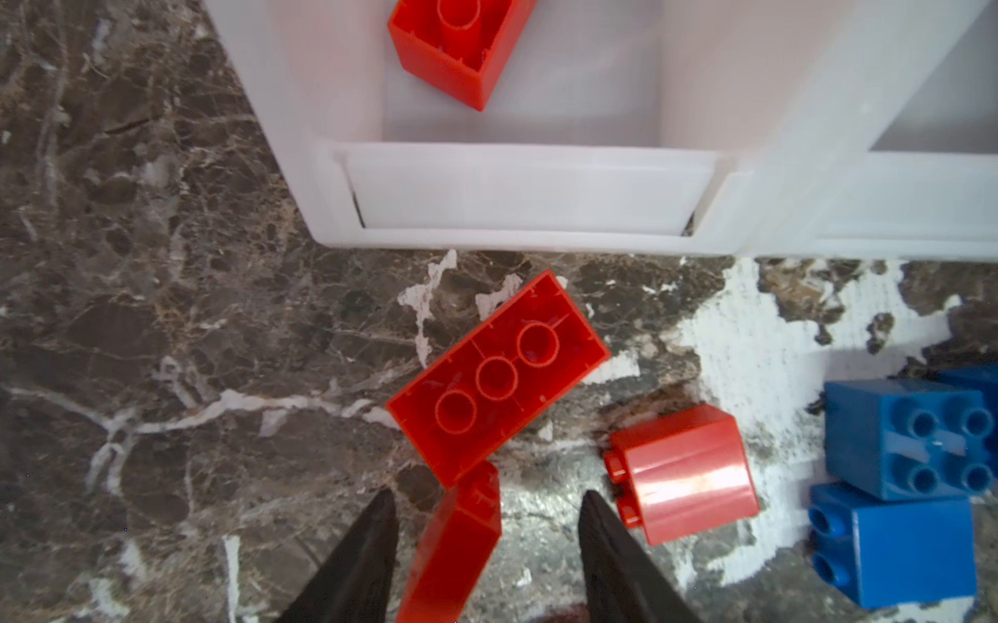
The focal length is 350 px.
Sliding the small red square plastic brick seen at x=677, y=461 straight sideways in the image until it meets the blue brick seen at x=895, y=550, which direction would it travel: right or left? right
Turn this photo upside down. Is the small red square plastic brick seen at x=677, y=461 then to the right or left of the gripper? left
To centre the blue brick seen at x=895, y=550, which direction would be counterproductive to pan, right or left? left
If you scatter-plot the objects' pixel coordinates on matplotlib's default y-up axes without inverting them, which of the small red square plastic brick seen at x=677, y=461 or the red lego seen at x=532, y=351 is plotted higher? the small red square plastic brick
